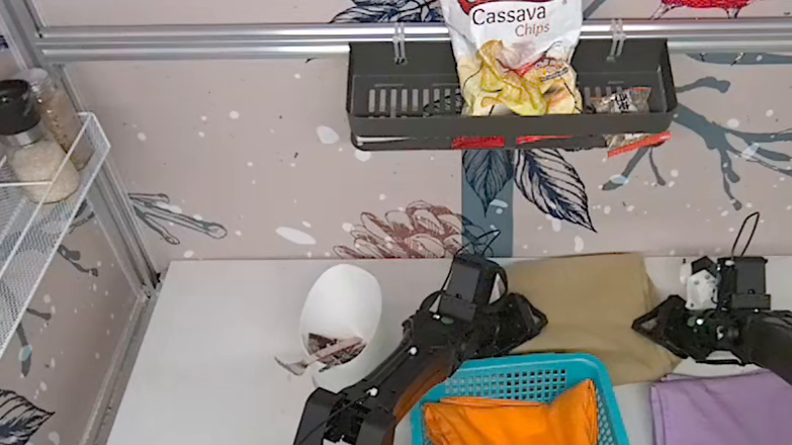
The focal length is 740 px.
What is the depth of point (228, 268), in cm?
124.1
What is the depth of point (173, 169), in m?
1.13
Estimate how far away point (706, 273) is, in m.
1.07
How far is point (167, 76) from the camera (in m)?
1.02
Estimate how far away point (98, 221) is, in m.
1.15
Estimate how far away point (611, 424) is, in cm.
92.8
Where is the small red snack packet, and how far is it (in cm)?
(653, 139), 92.1 cm
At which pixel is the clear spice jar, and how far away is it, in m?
(63, 118), 0.871 m
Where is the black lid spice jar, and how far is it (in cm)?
(44, 174), 84.4 cm
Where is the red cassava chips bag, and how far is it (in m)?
(515, 39), 0.854 m
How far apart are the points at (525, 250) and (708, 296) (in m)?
0.33
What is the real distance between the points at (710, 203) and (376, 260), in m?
0.57
